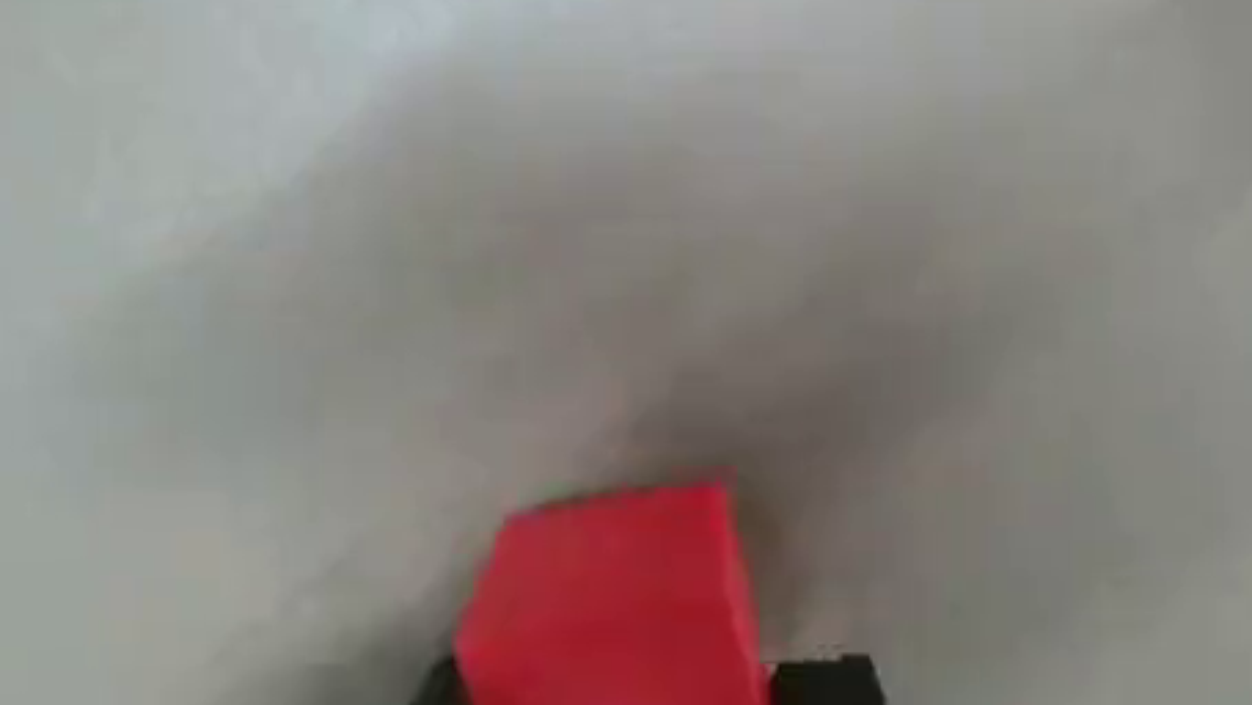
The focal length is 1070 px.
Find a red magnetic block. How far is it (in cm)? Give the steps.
Location: (609, 632)
Edge pixels: (475, 702), (754, 640)
Size in pixels = √((754 − 475)² + (702 − 640)²) = 286 px
Physical size ≈ 3.2 cm
Depth = focal length × physical size / size in pixels = 1070 × 3.2 / 286 = 12.0 cm
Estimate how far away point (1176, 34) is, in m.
0.161
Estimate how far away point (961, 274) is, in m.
0.166
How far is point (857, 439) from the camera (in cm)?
17.0
